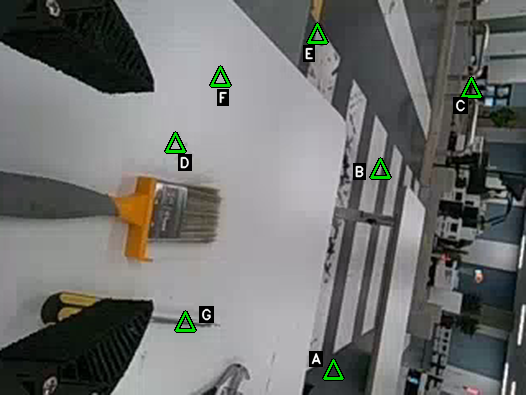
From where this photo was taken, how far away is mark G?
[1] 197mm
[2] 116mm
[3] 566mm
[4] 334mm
4
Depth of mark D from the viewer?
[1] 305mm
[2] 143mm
1
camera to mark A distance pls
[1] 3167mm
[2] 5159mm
1
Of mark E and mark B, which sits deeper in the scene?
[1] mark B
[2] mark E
1
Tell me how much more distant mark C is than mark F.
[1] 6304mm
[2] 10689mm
1
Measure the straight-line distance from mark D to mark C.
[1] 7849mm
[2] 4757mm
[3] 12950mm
1
